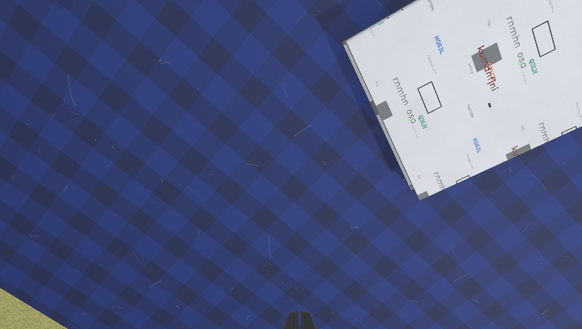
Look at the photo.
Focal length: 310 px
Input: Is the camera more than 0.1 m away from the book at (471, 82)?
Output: yes
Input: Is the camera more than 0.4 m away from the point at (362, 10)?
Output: no
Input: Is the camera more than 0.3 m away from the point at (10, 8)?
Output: no
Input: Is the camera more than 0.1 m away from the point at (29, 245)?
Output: yes
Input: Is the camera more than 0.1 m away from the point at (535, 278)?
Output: yes
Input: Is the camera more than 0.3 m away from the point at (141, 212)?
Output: no
